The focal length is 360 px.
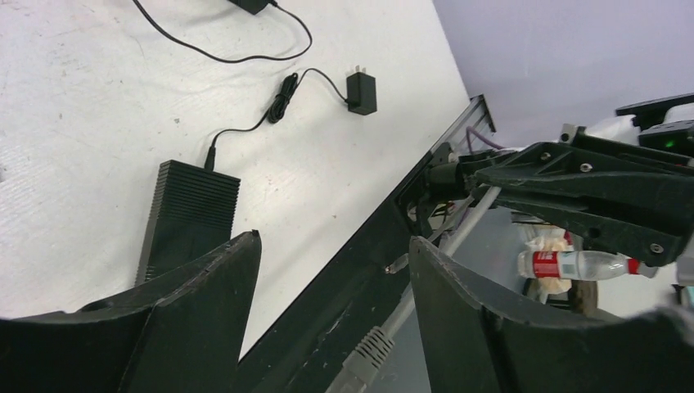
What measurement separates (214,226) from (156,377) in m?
0.26

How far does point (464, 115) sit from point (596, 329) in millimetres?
726

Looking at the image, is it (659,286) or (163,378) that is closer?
(163,378)

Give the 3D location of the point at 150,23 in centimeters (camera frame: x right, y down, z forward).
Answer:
(-17.6, -16.1, 31.7)

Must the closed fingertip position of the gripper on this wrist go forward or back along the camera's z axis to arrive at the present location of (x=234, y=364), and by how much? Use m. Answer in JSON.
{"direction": "back", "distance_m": 0.027}

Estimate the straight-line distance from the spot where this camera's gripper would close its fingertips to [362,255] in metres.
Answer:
0.33

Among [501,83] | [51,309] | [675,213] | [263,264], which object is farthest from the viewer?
[501,83]

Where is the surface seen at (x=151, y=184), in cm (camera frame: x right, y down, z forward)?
(-16.8, -1.4, 30.6)

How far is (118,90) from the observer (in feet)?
0.97

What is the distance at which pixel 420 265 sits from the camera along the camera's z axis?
128 mm

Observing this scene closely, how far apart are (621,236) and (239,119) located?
1.116 ft

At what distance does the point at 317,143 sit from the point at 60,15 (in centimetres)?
26.3

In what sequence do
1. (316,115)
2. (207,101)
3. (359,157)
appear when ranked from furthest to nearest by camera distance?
1. (359,157)
2. (316,115)
3. (207,101)

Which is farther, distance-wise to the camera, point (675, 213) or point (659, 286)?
point (659, 286)

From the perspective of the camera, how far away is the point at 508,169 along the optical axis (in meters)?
0.25

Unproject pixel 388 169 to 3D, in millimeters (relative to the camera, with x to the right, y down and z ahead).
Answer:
(65, -47, 534)

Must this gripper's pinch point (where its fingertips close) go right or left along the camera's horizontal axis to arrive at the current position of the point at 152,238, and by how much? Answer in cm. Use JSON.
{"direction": "left", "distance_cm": 14.7}

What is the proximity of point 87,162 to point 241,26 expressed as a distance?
0.21 m

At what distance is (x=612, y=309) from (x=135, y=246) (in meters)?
2.96

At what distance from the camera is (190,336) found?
0.09 meters

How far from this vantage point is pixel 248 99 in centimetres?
38.0

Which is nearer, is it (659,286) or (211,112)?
(211,112)

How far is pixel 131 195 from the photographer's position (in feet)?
0.97

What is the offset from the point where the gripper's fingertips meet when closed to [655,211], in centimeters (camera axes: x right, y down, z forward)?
(19.4, -1.0, 6.3)

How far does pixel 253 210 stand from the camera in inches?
14.66

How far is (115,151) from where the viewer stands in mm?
290

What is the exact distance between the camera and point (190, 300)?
8.7cm
